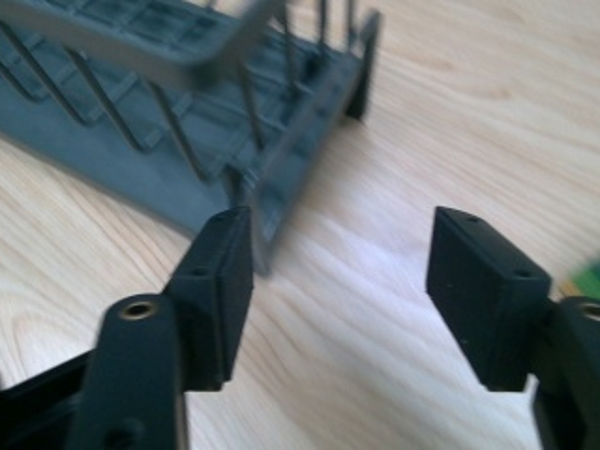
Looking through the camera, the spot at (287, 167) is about 16 cm away.
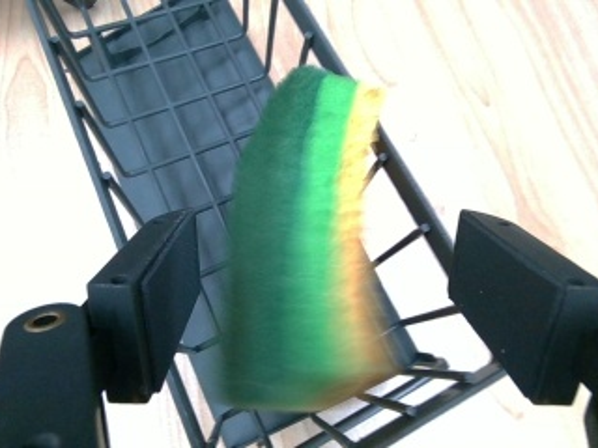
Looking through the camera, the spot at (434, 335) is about 22 cm away.
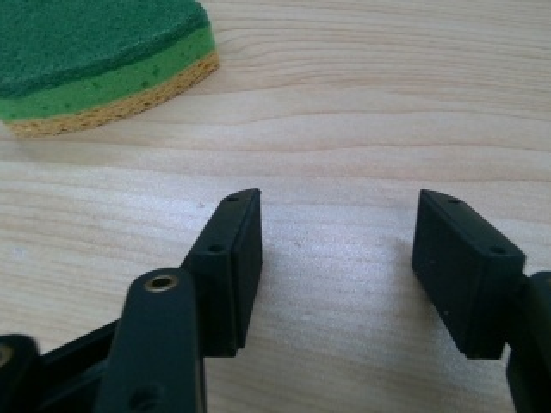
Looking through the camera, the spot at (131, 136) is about 14 cm away.
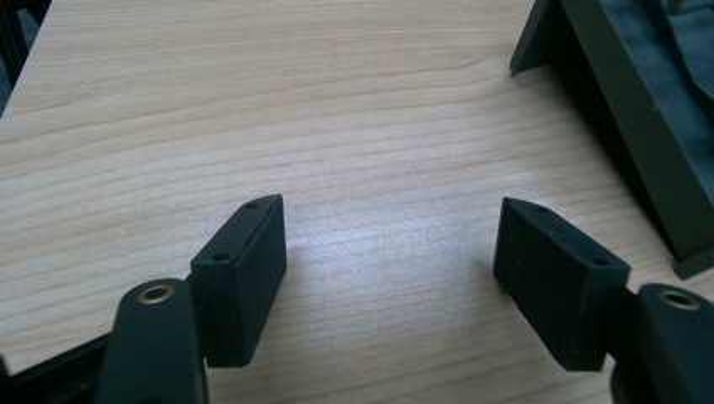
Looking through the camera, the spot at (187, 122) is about 14 cm away.
